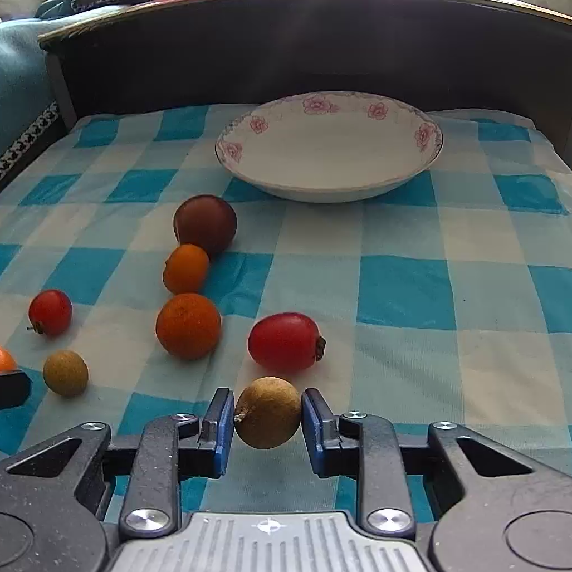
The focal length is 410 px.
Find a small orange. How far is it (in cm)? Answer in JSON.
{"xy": [187, 266], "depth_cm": 23.7}
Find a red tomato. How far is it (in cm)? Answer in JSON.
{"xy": [283, 342], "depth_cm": 19.1}
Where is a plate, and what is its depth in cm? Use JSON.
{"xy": [317, 146], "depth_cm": 34.5}
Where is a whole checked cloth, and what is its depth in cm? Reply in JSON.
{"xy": [472, 294], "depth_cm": 21.9}
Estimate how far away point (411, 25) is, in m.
0.31
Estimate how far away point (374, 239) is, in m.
0.26
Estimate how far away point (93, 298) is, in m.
0.26
